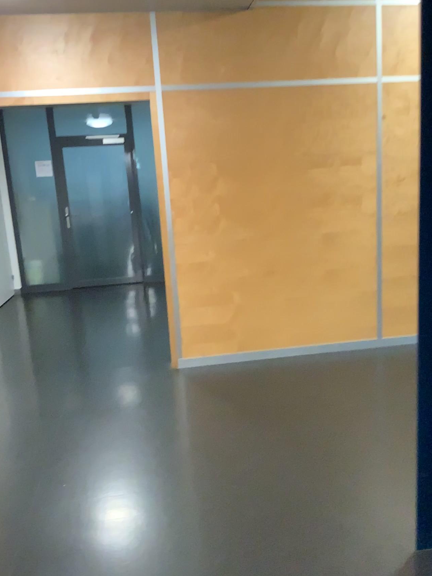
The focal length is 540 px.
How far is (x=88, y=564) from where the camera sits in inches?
81.6

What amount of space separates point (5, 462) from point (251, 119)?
276cm

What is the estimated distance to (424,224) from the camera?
1754 millimetres

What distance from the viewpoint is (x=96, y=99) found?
12.1 feet

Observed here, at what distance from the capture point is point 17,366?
4.48 meters

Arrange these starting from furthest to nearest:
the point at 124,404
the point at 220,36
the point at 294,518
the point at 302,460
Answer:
the point at 220,36
the point at 124,404
the point at 302,460
the point at 294,518

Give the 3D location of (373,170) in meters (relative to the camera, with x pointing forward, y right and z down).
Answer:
(4.10, 1.21, -0.90)

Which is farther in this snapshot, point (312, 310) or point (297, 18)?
point (312, 310)

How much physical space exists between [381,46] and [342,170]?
94 centimetres

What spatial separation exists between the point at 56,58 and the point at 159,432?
257 cm

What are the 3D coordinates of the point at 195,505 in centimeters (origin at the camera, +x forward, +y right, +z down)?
(243, -9, 98)

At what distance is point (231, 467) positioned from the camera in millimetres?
2726

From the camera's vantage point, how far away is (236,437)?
3052 mm

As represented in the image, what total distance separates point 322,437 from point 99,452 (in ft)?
4.03

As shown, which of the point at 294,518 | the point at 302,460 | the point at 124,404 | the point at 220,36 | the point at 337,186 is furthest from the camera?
the point at 337,186

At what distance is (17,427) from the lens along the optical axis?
339 cm

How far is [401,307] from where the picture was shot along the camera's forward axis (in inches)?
171

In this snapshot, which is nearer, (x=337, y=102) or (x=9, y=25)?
(x=9, y=25)

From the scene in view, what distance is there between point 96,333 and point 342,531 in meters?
3.23

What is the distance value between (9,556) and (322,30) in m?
3.75

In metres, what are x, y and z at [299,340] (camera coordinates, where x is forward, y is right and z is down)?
(4.31, 0.67, 0.42)

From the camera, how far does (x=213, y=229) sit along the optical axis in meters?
4.03

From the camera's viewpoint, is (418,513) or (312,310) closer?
(418,513)
